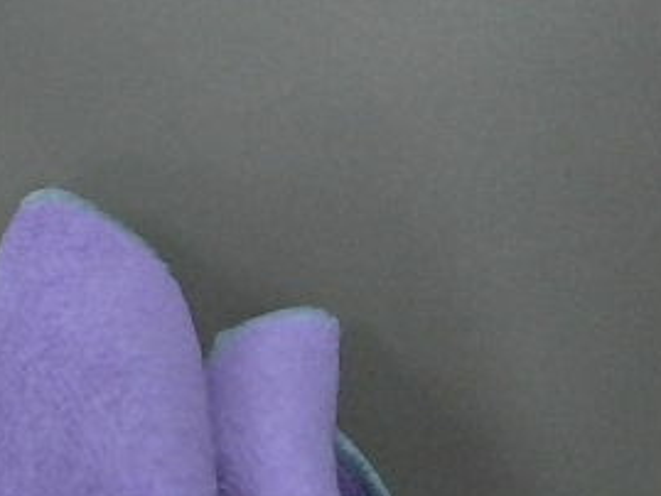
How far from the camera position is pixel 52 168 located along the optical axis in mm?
260

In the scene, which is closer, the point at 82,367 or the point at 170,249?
the point at 82,367

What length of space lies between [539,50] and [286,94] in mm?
60

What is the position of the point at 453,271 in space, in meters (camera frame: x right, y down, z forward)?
(0.027, 0.005, 0.258)

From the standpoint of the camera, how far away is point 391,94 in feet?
0.862

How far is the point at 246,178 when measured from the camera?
0.260 meters

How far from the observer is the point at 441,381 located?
10.05 inches

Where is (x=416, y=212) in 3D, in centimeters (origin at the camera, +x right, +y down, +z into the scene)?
(1.9, -0.8, 25.9)

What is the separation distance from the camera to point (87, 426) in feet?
0.633

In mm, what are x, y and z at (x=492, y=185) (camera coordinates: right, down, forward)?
(37, -14, 260)

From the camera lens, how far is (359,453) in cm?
25.1

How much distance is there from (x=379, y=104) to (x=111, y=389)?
10.2 centimetres

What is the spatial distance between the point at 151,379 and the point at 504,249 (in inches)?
3.84

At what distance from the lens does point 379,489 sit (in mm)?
247

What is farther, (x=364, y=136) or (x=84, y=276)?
(x=364, y=136)

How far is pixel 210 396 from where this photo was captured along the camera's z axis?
0.202m

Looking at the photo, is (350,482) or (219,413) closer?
(219,413)

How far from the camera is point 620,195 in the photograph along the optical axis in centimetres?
26.0

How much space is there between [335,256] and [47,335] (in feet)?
0.250

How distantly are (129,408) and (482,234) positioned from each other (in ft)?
0.330

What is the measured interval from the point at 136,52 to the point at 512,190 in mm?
93
